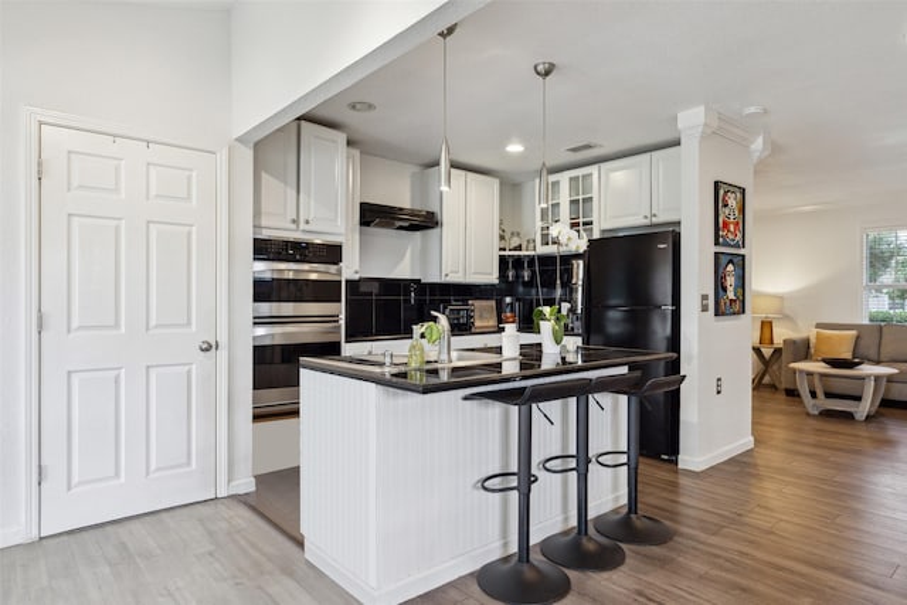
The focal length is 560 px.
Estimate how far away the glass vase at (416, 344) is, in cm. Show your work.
Edge pixels: (416, 325), (416, 368)
Physical size ≈ 19.1 cm
Size in pixels = 368 − 325 = 43 px
Depth = focal length × physical size / size in pixels = 560 × 19.1 / 43 = 248.7 cm
